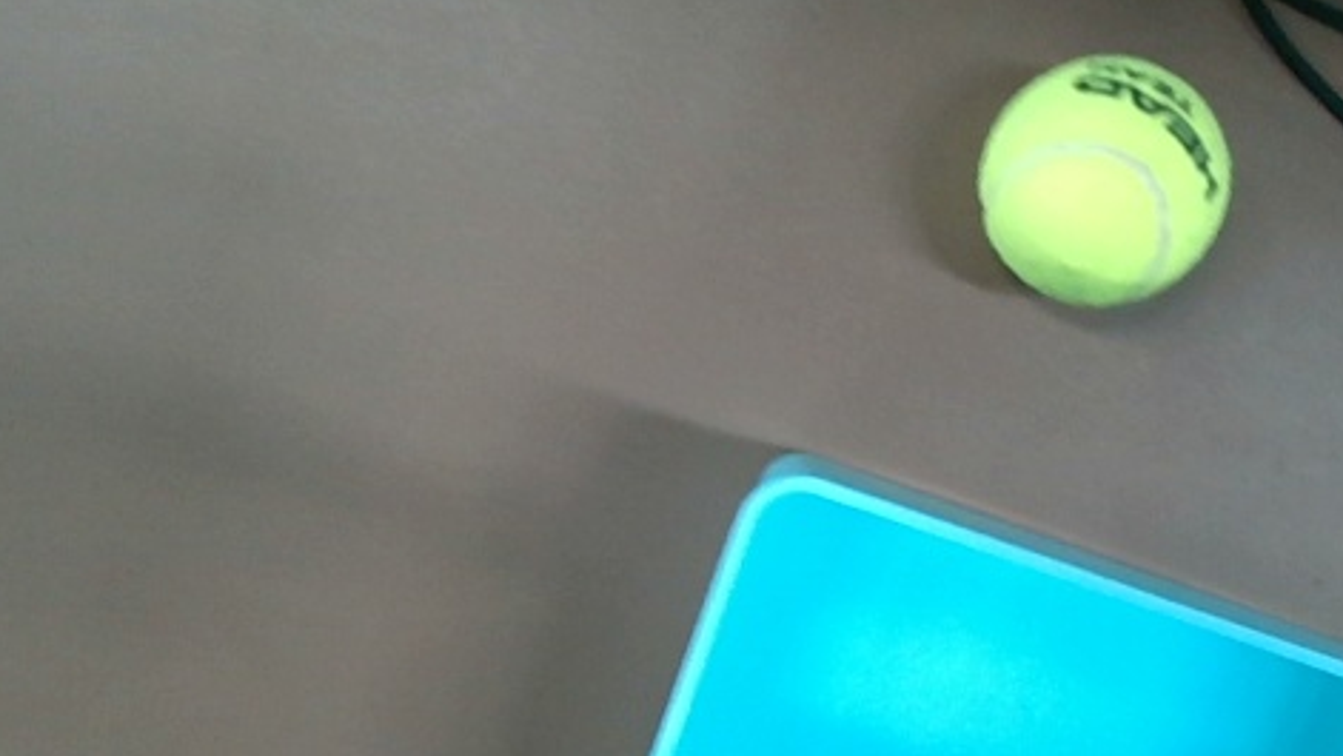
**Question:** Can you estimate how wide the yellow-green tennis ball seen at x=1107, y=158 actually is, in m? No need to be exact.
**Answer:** Roughly 0.06 m.

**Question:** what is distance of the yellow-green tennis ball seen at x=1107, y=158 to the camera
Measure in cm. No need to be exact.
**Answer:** Roughly 28 cm.

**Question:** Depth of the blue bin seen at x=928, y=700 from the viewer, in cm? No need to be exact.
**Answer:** Roughly 37 cm.

